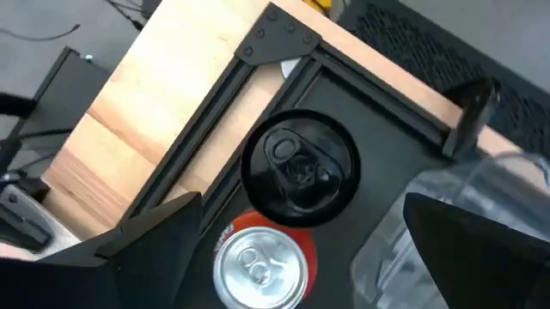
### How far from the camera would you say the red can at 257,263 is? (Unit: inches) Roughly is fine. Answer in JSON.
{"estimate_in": 6}

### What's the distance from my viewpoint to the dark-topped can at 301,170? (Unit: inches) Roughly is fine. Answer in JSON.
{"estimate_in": 5}

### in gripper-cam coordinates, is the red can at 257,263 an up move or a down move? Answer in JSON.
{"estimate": "down"}

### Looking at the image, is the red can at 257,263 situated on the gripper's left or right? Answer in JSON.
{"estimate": "left"}

